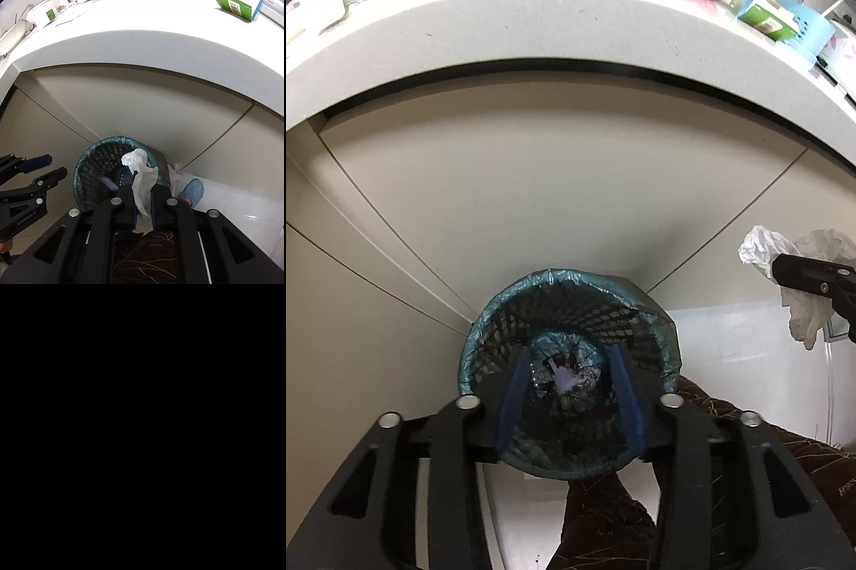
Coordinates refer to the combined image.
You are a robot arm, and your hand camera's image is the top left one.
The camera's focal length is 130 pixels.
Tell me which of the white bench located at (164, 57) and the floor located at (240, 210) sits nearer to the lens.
the white bench
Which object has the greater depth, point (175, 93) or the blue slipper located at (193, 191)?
the blue slipper located at (193, 191)
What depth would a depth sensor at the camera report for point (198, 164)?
around 43.0 centimeters
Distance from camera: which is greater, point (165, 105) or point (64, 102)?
point (64, 102)
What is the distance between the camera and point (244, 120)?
around 13.3 centimeters
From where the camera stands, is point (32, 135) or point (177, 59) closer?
point (177, 59)
